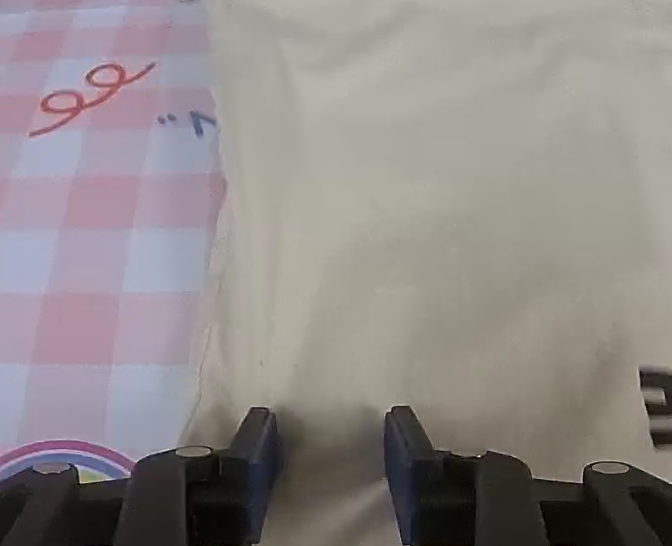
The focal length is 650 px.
Depth comparison of the spot at pixel (336, 524) and the spot at pixel (247, 249): the farther is the spot at pixel (247, 249).
Measured from the camera, the spot at pixel (146, 223) is 214 millimeters away.
The depth of the spot at pixel (650, 300) is 212 millimeters.
The distance between the lens and the spot at pixel (221, 129) is 236 millimeters.
